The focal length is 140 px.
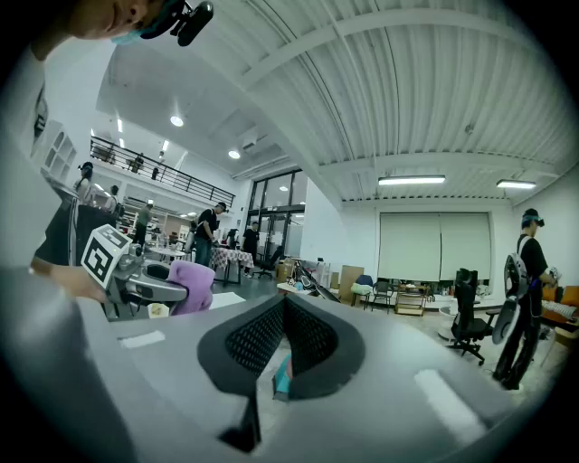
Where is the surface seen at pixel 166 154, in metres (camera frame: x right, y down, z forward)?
(-5.959, -3.647, 5.103)

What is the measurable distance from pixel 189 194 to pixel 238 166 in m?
2.88

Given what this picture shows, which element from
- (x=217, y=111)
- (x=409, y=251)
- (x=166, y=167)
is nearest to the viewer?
(x=409, y=251)

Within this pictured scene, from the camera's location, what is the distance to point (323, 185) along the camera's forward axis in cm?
279.4

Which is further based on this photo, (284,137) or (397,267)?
(397,267)

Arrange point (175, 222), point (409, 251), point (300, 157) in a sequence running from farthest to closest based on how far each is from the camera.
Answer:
point (175, 222) → point (409, 251) → point (300, 157)

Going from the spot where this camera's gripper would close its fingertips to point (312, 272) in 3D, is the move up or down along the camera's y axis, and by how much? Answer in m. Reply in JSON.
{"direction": "down", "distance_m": 1.201}

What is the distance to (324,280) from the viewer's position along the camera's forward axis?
11.744ft

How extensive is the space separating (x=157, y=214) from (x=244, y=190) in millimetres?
4539

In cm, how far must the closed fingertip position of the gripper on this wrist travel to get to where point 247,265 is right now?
315.6

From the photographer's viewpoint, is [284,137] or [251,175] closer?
[284,137]

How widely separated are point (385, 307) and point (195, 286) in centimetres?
415.2

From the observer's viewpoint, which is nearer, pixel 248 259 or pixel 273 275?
pixel 248 259

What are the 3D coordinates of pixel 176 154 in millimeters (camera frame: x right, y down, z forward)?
(-5372, -3589, 5245)

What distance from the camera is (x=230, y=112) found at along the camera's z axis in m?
3.50

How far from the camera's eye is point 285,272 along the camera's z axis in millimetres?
3814

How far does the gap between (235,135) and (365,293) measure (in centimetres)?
663.7

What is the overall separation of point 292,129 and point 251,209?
5652 millimetres

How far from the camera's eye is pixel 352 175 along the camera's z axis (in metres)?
2.67

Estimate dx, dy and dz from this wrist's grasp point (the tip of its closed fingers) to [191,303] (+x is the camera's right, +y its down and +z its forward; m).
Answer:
(-0.163, 0.087, 0.093)

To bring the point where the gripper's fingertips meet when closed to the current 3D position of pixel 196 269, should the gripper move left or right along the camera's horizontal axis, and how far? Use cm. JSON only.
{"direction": "left", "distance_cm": 15.5}

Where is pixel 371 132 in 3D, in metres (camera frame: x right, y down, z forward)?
(1.147, -1.253, 1.427)

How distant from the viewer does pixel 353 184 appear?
298.8 cm

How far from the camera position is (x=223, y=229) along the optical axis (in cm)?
725.3

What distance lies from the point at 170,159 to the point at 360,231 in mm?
9105

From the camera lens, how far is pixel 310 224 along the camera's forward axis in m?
4.60

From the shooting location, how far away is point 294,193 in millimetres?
5662
